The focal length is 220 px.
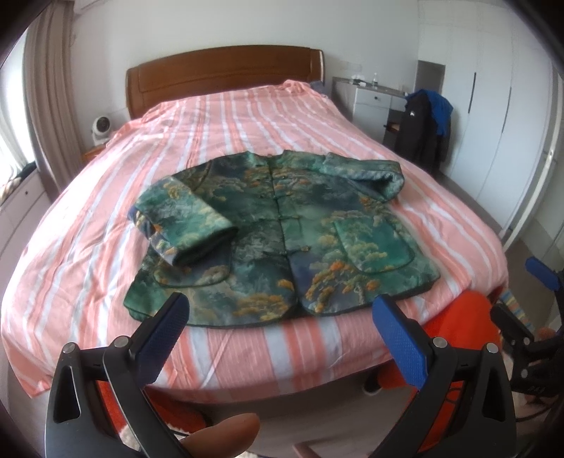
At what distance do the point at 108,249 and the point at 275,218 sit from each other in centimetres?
38.3

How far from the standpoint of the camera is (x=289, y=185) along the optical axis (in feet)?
1.759

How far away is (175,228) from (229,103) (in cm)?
134.4

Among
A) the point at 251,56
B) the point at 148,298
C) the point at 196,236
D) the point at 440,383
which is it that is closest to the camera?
the point at 440,383

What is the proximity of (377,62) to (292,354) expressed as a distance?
8.888 feet

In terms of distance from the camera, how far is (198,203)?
43.1 cm

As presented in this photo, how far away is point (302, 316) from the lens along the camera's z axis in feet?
0.975

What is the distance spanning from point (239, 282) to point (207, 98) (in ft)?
5.137

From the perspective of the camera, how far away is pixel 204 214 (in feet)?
1.325

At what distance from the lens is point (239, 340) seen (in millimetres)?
276

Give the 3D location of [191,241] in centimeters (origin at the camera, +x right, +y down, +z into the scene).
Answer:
(-15.1, 1.5, 34.8)

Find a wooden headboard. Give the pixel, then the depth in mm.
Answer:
[226, 76], 1423 mm

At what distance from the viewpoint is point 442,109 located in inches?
52.06

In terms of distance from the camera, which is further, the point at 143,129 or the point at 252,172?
the point at 143,129

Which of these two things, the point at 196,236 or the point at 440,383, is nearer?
the point at 440,383

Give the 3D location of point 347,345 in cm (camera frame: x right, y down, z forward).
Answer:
(9.8, 16.8, 28.7)

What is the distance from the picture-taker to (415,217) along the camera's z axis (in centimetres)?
50.5

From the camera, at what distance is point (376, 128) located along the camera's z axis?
176.8cm
